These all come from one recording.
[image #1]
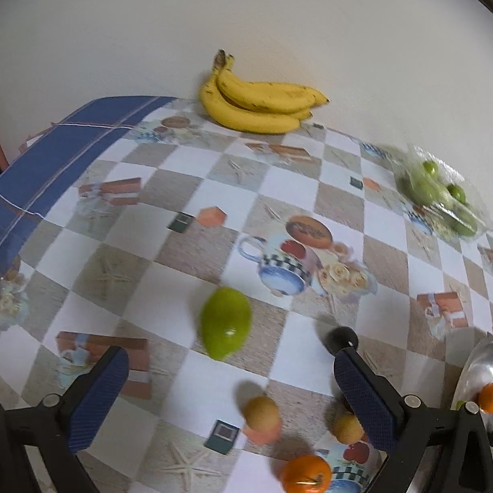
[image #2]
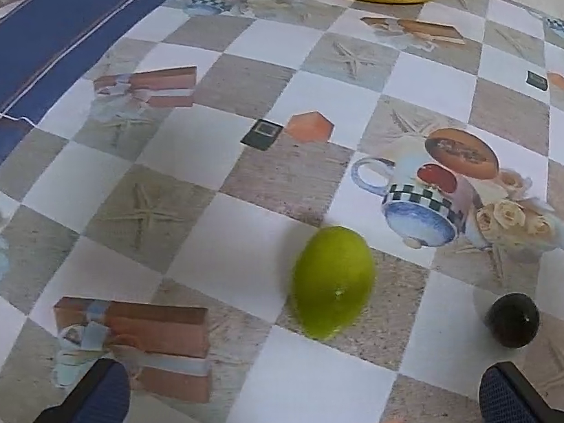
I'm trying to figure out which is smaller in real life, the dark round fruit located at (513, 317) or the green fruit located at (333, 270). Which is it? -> The dark round fruit.
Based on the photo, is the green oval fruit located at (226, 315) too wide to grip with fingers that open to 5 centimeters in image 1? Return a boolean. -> False
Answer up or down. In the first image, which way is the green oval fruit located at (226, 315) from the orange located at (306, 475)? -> Up.
